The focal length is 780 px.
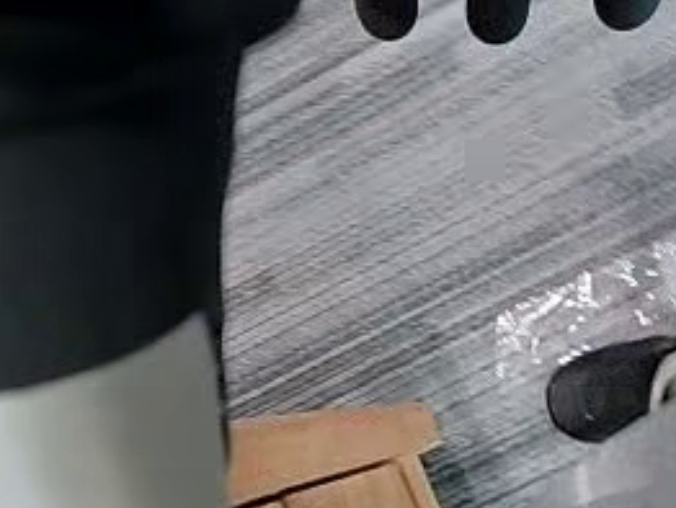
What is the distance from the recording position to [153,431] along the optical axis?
74 mm

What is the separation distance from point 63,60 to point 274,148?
0.682 metres

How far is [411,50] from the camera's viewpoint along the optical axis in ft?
2.284

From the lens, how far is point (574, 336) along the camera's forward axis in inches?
24.35

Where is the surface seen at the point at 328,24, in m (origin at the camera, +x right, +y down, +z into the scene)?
(-0.008, -0.216, 0.728)

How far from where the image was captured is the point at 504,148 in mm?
656

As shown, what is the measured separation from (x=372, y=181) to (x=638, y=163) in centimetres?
23.1

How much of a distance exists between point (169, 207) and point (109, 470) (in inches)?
0.98

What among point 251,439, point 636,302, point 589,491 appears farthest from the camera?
point 636,302

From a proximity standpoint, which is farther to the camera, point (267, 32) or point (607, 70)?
point (607, 70)

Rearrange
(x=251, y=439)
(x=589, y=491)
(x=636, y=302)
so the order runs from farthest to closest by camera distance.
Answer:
(x=636, y=302) > (x=251, y=439) > (x=589, y=491)

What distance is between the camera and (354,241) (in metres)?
0.694

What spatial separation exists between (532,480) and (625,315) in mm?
152

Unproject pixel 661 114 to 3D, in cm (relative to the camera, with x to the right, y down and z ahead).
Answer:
(26.8, -11.5, 61.2)

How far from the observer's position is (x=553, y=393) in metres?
0.611

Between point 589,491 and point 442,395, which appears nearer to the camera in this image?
point 589,491

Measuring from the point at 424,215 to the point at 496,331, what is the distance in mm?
118

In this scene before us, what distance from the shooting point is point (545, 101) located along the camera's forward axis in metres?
0.647

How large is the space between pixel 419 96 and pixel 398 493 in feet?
1.137

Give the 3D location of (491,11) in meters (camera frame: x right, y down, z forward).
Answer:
(0.038, -0.060, 0.188)

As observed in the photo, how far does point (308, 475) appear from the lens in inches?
15.94

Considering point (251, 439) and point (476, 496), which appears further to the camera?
point (476, 496)

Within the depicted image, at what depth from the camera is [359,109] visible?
706mm
